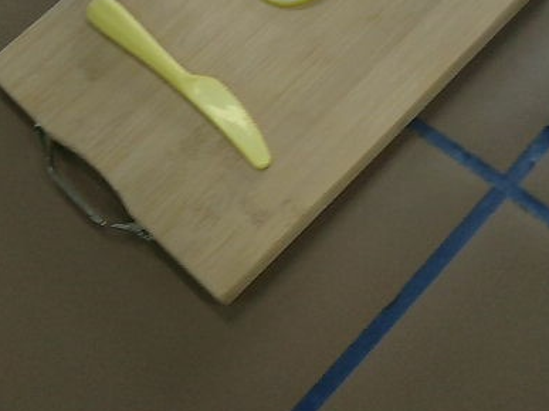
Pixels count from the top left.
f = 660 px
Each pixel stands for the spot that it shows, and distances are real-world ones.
A straight line from pixel <212, 165> to pixel <74, 243> would be 10.0 cm long.
Looking through the camera, pixel <31, 408> is about 38.1 cm away.
The estimated depth of pixel <74, 243> from the camera is 41.3 cm.
The distance of pixel <206, 369> from pixel <199, 135> is about 14.0 cm.
Pixel <477, 243> lies at roughly 37.7 cm from the camera.
By my estimate, pixel <212, 165> is 40.2 cm from the camera.
